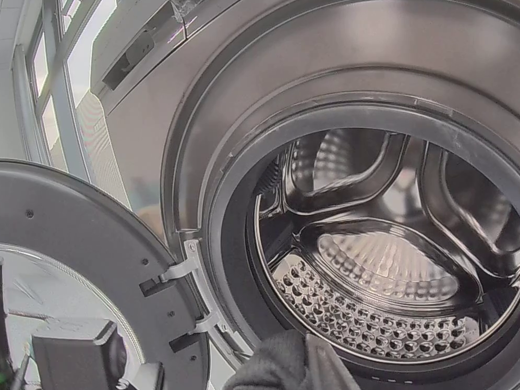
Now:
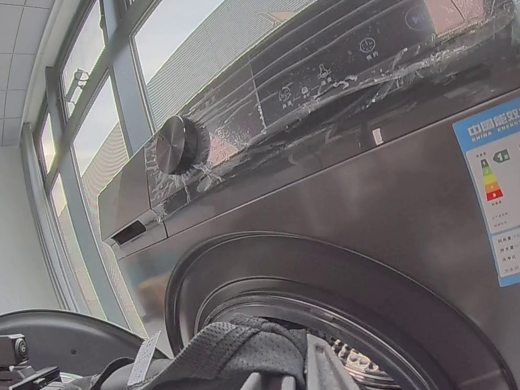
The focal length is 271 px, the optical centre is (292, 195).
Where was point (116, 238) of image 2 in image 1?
[109, 78]
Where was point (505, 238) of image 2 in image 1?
out of view
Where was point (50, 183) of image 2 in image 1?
[41, 107]
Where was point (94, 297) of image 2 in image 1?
hidden
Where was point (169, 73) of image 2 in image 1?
out of view
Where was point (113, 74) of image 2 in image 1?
out of view
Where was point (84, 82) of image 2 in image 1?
out of view
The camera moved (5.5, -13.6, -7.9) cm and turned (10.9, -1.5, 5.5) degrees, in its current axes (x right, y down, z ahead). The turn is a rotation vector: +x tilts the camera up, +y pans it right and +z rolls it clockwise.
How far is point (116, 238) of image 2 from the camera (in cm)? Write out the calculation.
In image 1: (109, 78)
Lens distortion: too large to triangulate
Depth by eye ≈ 39.0 cm
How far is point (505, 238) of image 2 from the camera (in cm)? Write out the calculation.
In image 1: out of view, so can't triangulate
Depth by eye ≈ 14.3 cm
